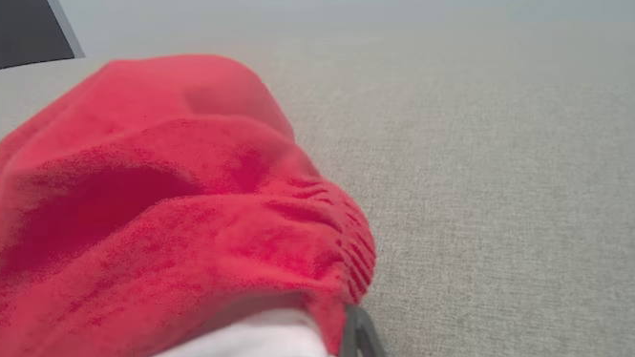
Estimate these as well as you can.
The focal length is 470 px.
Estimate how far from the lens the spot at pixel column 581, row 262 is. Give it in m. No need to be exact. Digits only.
0.17
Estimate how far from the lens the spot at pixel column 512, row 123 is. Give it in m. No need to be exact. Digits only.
0.26
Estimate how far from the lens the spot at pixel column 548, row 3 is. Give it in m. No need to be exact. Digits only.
0.68
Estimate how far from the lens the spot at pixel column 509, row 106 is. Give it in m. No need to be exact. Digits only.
0.27
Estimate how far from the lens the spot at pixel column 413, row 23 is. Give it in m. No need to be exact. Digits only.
0.75
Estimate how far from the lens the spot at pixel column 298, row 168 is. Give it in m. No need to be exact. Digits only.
0.13
